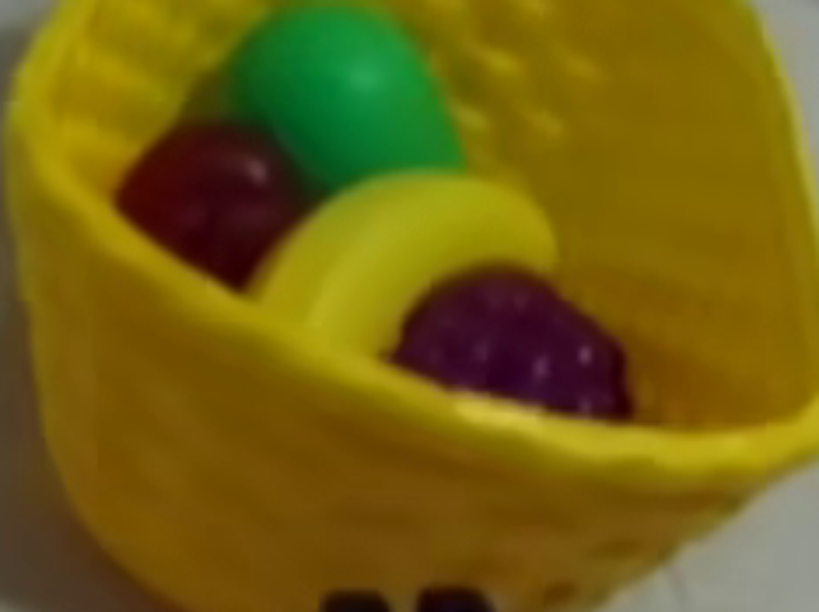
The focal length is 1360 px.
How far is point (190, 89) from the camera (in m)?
0.417
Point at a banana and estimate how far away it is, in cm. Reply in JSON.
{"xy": [397, 250], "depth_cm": 34.4}
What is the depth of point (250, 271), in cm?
35.7
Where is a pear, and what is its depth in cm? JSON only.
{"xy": [337, 85], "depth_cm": 38.2}
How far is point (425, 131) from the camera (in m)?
0.394
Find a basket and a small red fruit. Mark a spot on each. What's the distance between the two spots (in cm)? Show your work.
Basket: pixel (250, 452), depth ≈ 26.4 cm
Small red fruit: pixel (215, 187), depth ≈ 35.9 cm
Offset across the image ≈ 6.3 cm
Depth offset = 35.9 - 26.4 = 9.5 cm
Total distance = √(offset across the image² + depth offset²) = √(6.3² + 9.5²) = 11.4 cm
